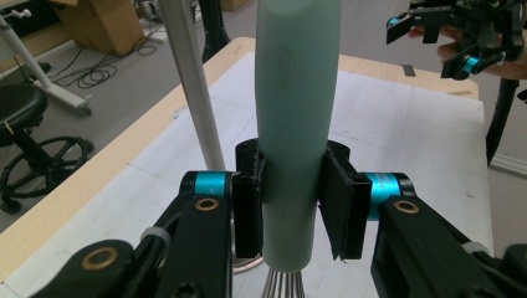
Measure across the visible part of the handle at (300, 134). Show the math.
True span: about 2.3 cm
Edges: (258, 133), (327, 136)
Span in the image = sqrt((327 - 258)^2 + (136 - 133)^2) = 69 px
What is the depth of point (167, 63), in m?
1.90
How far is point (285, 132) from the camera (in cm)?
8.3
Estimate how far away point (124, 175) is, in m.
0.42
